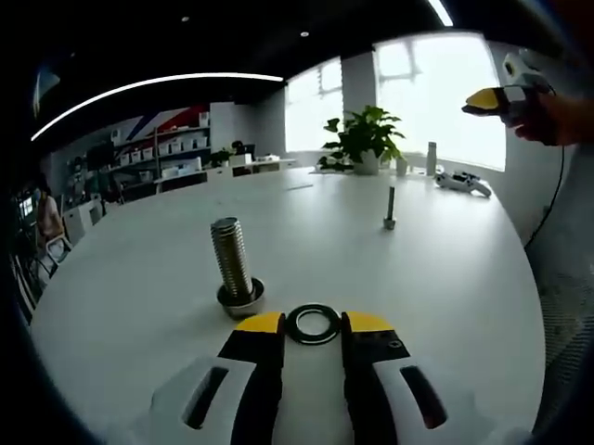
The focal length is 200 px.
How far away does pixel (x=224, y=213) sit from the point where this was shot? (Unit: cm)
about 34.9 centimetres
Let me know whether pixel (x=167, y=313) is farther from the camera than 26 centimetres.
no
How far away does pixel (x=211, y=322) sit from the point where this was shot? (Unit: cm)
about 11.1 centimetres
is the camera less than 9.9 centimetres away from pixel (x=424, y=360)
yes
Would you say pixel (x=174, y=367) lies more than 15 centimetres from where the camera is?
no
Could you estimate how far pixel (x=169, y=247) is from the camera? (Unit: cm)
about 21.4 centimetres
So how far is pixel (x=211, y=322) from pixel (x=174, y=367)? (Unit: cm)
about 4.5 centimetres
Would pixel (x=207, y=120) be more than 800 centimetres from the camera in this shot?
no
